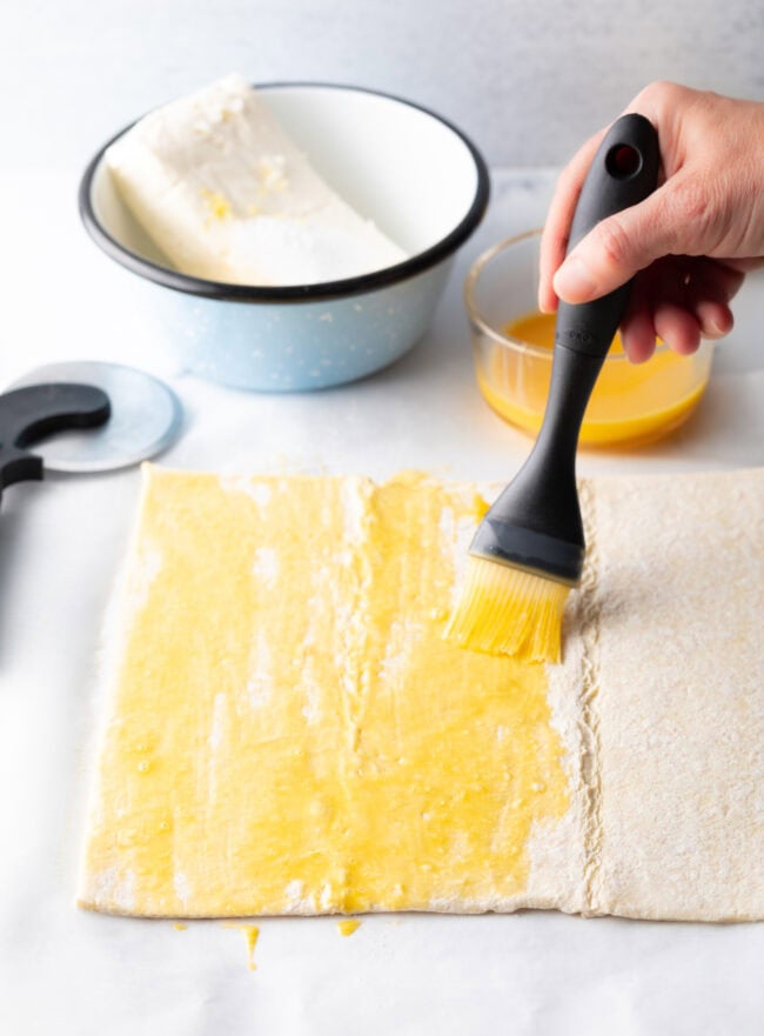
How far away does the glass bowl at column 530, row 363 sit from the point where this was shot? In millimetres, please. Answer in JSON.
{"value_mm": 695}
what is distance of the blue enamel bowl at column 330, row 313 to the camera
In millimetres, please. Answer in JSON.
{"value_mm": 695}
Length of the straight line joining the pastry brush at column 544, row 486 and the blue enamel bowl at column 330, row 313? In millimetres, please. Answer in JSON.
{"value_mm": 127}
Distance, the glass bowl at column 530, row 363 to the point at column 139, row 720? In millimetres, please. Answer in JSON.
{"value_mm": 204}
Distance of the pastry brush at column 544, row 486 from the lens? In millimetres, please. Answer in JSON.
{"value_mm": 616}
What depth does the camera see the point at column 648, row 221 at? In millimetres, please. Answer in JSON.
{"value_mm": 589}
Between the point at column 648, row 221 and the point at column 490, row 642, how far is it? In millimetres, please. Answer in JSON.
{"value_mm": 147}
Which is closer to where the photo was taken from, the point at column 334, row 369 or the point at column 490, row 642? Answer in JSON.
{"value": "point at column 490, row 642"}
